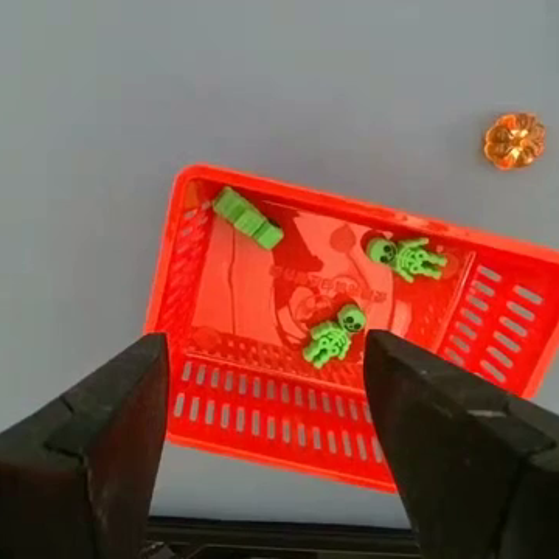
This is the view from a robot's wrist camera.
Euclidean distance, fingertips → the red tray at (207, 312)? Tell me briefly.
Roughly 5.3 inches.

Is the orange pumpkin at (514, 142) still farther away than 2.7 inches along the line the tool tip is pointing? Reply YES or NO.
YES.

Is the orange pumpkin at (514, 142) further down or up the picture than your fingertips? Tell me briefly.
In the picture, the orange pumpkin at (514, 142) appears further up.

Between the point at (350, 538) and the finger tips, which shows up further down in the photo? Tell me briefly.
The point at (350, 538) is further down in the photo.

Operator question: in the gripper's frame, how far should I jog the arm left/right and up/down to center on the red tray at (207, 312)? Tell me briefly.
Go 0.7 inches to the left and 1.8 inches down.

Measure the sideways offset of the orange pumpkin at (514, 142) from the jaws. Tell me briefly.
Best guess: 4.4 inches to the right.

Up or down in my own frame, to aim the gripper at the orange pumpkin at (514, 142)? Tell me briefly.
Go up.

